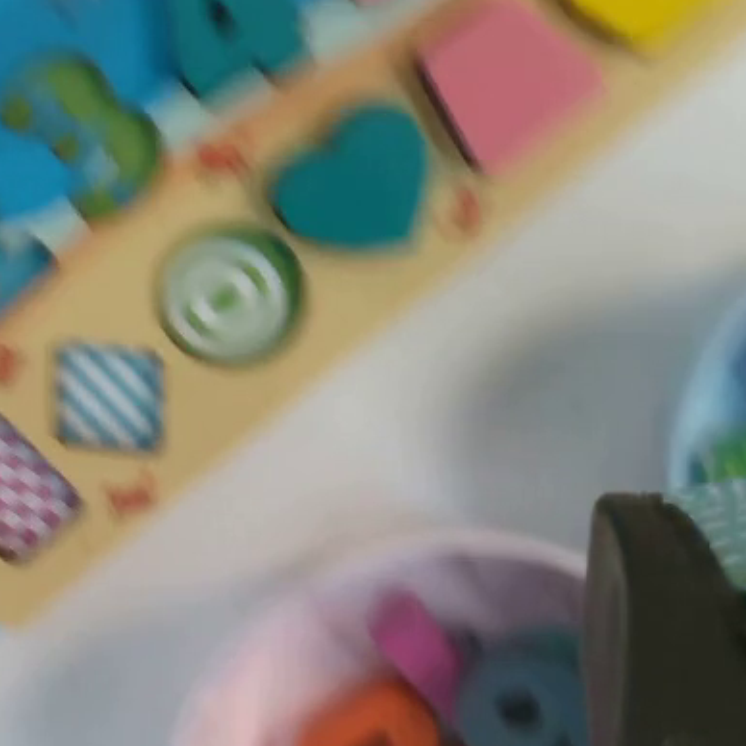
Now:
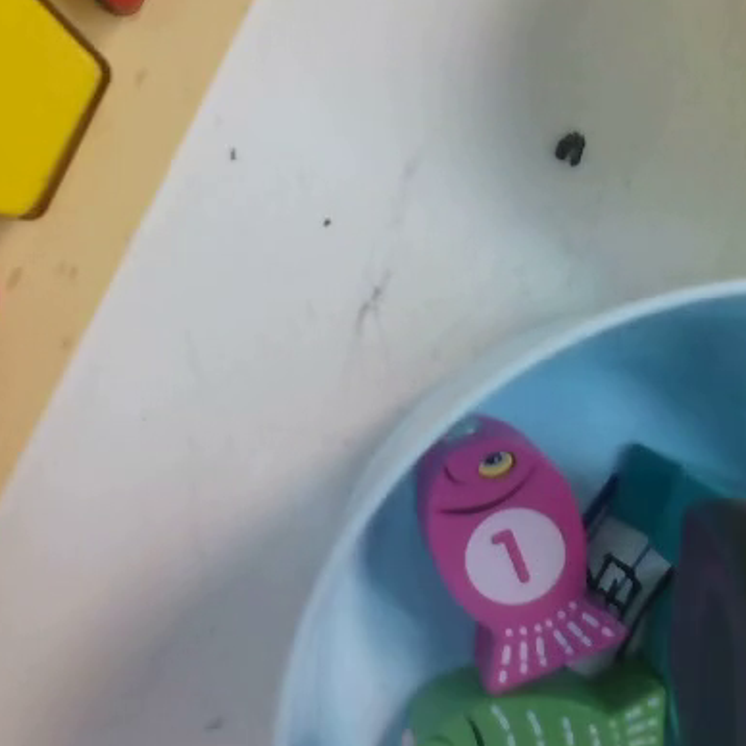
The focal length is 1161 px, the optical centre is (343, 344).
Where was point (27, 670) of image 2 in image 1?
[508, 377]
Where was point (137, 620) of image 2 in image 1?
[584, 372]
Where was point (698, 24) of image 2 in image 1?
out of view
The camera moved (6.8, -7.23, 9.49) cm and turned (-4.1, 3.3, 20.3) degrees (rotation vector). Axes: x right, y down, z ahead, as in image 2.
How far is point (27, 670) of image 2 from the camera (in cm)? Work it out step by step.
Match in image 1: (508, 377)
Lens distortion: small
With the camera's turn undone = (508, 377) rotated by (4.1, -3.3, -20.3) degrees = (429, 248)
Shift in y = 248 − 670 = -422 px
Pixels from centre = 248 − 344 = -96 px
Depth = (focal length × move down − pixels from centre × move ahead) / shift = (1161 × (-7.23) − (-96) × 9.49) / (-422) = (-8394.03 − (-911.04)) / (-422) = -7482.99 / (-422) = 17.7 cm
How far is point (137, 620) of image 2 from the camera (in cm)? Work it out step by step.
Match in image 1: (584, 372)
Lens distortion: small
With the camera's turn undone = (584, 372) rotated by (4.1, -3.3, -20.3) degrees = (497, 218)
Shift in y = 218 − 620 = -402 px
Pixels from centre = 218 − 344 = -126 px
Depth = (focal length × move down − pixels from centre × move ahead) / shift = (1161 × (-7.23) − (-126) × 9.49) / (-402) = (-8394.03 − (-1195.74)) / (-402) = -7198.29 / (-402) = 17.9 cm
